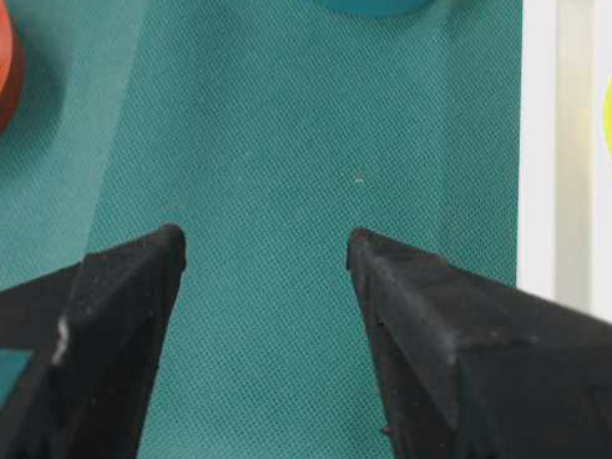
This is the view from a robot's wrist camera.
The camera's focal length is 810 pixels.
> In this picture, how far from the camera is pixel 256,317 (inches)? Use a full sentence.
The range from the camera to pixel 256,317 is 10 inches.
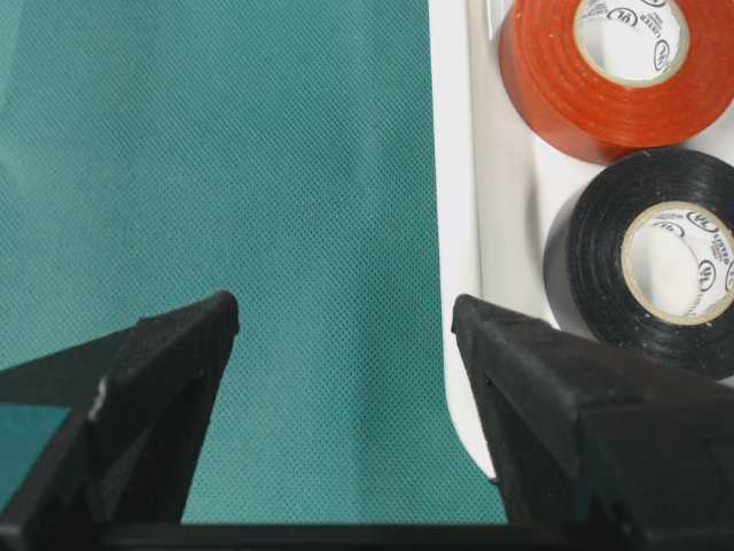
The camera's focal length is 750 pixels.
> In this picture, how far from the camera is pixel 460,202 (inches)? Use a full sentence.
The range from the camera to pixel 460,202 is 8 inches.
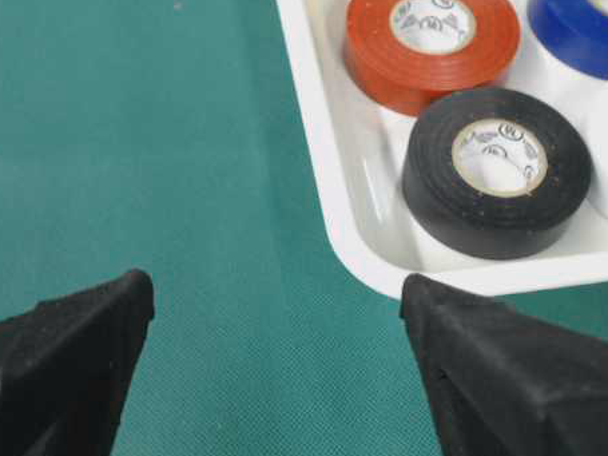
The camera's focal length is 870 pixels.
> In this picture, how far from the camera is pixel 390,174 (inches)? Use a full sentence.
The range from the camera to pixel 390,174 is 14 inches.
